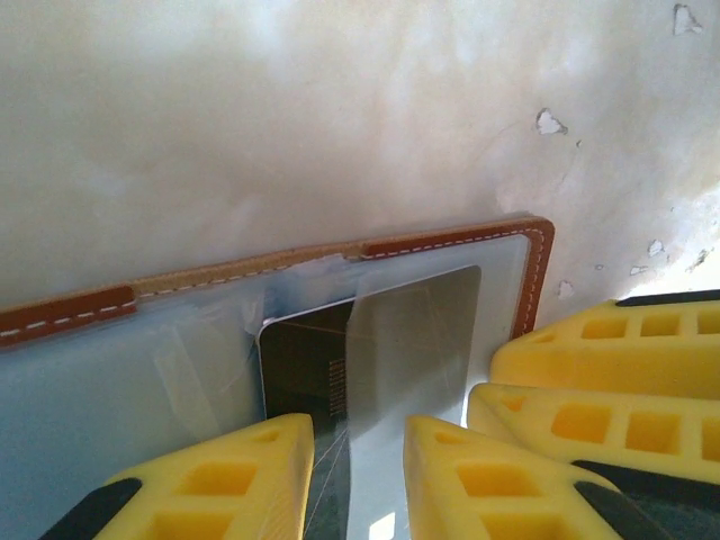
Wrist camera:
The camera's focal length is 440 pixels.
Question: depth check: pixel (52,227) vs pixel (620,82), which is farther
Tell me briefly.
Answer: Probably pixel (620,82).

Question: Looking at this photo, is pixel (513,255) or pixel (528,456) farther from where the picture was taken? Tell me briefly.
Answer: Pixel (513,255) lies farther out.

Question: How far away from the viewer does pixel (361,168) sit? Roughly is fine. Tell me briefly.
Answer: Its depth is about 9 cm.

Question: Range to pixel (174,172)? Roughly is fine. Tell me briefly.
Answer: Depth: 7 cm.

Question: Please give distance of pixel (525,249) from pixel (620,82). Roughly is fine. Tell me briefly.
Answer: It's about 5 cm.

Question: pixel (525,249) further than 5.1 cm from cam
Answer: Yes

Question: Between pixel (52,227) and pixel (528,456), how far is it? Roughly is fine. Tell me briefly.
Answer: My estimate is 8 cm.

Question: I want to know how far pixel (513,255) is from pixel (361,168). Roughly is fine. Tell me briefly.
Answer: Looks like 5 cm.

